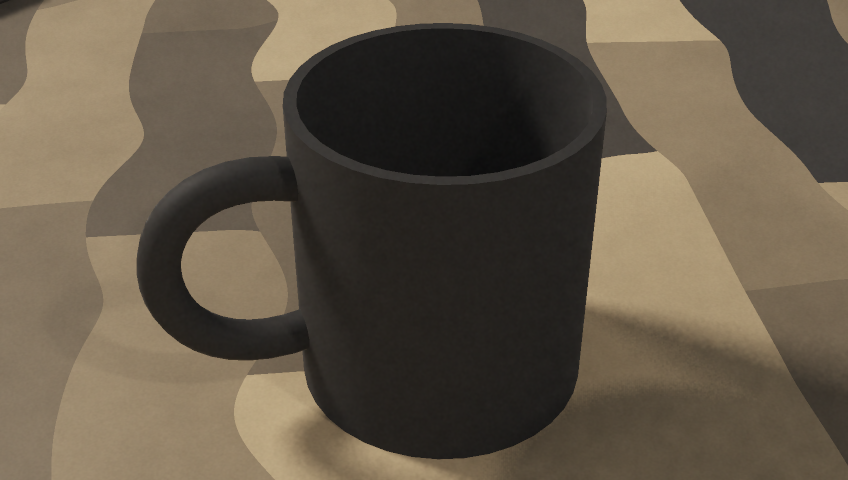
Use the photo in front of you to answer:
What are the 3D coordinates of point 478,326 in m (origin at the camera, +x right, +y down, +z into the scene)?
(0.012, 0.019, 0.255)

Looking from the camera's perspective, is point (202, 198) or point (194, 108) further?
point (194, 108)

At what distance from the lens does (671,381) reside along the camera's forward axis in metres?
0.30

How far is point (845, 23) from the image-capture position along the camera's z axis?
1.529 feet

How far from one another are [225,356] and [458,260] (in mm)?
69

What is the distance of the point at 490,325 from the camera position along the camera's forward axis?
256 mm

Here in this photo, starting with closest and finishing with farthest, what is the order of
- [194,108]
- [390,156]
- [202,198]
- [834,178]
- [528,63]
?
[202,198] → [528,63] → [390,156] → [834,178] → [194,108]

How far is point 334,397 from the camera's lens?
11.12 inches

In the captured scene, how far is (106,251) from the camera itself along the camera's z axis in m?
0.34

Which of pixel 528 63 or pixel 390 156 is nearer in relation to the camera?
pixel 528 63

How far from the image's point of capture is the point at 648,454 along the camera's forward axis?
280 mm

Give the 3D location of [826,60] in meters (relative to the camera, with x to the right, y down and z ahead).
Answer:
(0.152, -0.068, 0.441)

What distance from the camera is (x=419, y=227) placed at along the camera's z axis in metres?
0.24

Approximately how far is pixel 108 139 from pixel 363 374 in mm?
169

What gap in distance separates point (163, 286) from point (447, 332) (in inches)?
2.53

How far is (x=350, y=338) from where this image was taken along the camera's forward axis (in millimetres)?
265

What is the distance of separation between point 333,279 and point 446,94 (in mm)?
66

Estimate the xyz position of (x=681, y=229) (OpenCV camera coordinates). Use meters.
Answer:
(0.078, -0.003, 0.354)

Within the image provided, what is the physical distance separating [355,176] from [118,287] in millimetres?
122

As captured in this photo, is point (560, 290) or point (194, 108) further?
point (194, 108)

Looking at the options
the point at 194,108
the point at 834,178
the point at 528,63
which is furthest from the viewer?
the point at 194,108

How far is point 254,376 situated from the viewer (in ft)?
0.99

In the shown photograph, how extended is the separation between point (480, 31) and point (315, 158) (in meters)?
0.07
